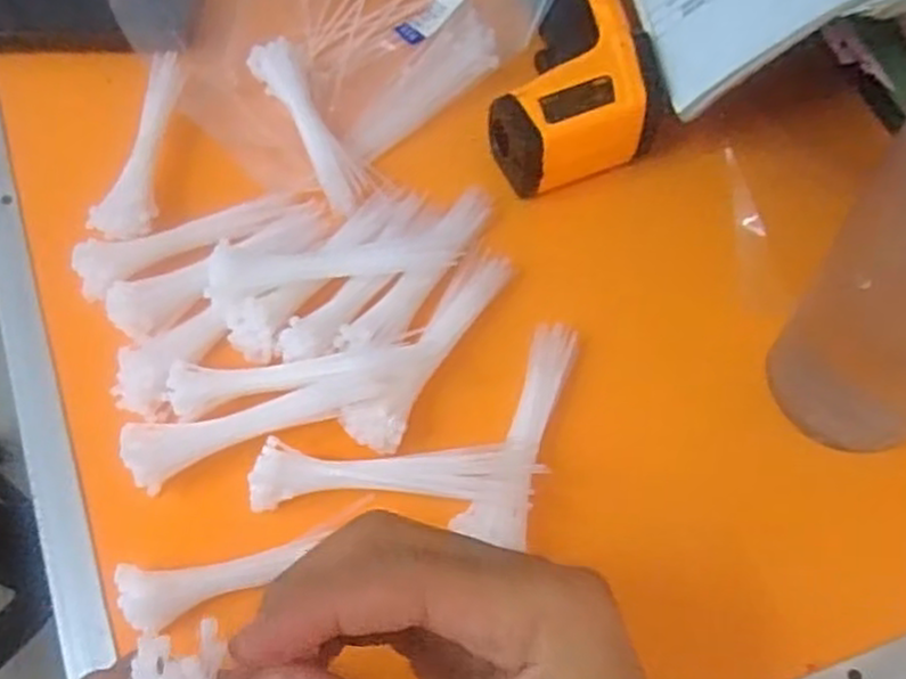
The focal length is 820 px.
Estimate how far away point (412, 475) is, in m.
0.295
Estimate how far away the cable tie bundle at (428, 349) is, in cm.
32.6
